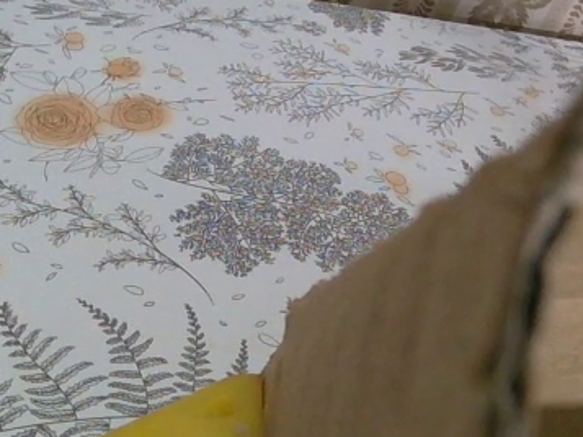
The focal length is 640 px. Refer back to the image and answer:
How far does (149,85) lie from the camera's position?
13.76 inches

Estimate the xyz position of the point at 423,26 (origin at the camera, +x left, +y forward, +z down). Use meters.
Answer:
(-0.096, 0.459, -0.140)

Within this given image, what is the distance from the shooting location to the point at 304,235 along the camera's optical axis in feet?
1.002

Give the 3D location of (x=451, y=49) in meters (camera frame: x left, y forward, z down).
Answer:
(-0.112, 0.447, -0.119)

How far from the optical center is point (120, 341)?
24.9 cm

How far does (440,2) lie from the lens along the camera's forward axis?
0.478m

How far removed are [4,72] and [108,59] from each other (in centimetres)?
5.8

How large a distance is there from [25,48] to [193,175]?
0.131 meters

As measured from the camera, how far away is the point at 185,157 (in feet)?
1.050

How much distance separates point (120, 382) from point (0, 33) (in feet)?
0.741

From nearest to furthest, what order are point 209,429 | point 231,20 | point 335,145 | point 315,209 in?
1. point 209,429
2. point 315,209
3. point 335,145
4. point 231,20

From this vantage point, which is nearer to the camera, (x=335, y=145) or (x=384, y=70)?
(x=335, y=145)

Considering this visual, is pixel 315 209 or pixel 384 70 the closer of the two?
pixel 315 209

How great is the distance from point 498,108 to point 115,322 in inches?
11.08

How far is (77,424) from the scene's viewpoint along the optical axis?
0.225 metres

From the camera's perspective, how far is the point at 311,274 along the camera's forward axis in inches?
11.45

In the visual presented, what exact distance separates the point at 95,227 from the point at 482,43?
31.8 centimetres

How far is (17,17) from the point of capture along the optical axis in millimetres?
362

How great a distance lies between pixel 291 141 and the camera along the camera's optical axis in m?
0.347

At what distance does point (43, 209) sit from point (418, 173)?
0.643 feet

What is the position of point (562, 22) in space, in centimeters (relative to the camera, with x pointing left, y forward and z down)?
(-21.4, 50.1, -15.6)

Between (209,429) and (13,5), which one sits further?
(13,5)

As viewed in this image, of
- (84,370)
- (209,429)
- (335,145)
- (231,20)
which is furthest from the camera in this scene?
(231,20)
